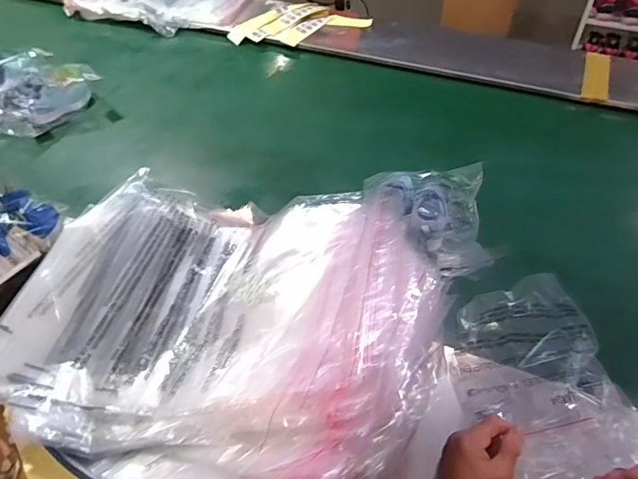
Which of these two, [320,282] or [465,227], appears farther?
[465,227]

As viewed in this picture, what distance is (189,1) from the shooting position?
1.344 m

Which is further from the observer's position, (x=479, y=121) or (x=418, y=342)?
(x=479, y=121)

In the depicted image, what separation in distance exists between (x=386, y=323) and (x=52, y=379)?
345 millimetres

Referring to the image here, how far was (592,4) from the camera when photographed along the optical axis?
1925 mm

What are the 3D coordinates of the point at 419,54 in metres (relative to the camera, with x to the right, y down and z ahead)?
(0.268, -0.487, 1.157)

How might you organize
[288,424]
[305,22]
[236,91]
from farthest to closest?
[305,22], [236,91], [288,424]

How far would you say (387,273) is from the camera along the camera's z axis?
42.3 cm

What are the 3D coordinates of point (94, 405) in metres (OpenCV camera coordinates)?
(-0.224, 0.168, 0.459)

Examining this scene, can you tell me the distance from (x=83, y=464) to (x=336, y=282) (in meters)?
0.295

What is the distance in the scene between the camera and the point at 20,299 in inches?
19.51

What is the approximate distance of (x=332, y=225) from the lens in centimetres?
53.2

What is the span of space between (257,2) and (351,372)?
1.435 meters

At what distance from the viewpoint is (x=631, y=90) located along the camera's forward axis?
1.024 m

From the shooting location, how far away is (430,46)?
1.157 meters

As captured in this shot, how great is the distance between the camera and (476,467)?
1.384 ft

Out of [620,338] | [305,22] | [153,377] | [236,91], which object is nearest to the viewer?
[153,377]

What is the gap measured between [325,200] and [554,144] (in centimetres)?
69.9

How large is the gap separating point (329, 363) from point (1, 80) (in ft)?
3.548

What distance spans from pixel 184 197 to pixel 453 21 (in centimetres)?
233.9

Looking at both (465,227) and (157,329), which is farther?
(465,227)

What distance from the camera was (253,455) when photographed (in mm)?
359

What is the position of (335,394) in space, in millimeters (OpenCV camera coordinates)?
(14, 125, 349)
